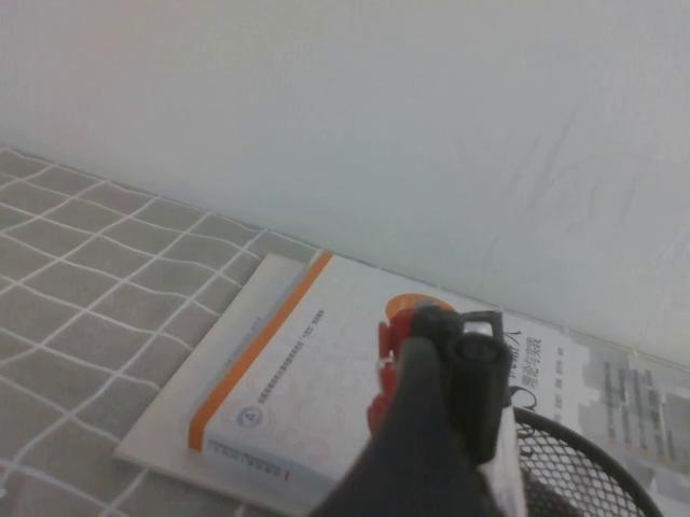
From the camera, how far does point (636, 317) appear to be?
0.475 metres

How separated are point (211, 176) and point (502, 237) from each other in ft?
0.776

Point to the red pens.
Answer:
[394, 340]

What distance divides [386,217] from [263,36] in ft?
0.524

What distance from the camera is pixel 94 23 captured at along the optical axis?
1.661 feet

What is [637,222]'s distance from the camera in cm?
44.7

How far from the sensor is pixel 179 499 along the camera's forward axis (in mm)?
291

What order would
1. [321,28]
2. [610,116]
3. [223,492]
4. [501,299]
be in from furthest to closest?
1. [501,299]
2. [321,28]
3. [610,116]
4. [223,492]

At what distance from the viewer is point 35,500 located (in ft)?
0.908

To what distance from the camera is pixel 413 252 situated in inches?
19.99

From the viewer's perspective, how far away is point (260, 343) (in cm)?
36.6

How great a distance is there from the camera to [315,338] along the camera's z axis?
378mm

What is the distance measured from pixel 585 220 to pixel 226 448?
0.296 meters

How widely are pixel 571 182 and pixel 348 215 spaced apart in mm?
165

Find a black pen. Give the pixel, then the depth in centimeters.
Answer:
(477,372), 15.9 centimeters

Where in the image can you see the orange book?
(290,388)

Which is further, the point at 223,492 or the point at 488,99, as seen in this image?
the point at 488,99

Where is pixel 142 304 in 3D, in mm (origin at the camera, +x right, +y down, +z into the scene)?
(-122, 24, 411)

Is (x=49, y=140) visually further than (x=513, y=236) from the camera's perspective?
Yes

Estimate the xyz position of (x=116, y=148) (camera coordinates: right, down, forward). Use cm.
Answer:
(-18.4, -9.9, 54.9)
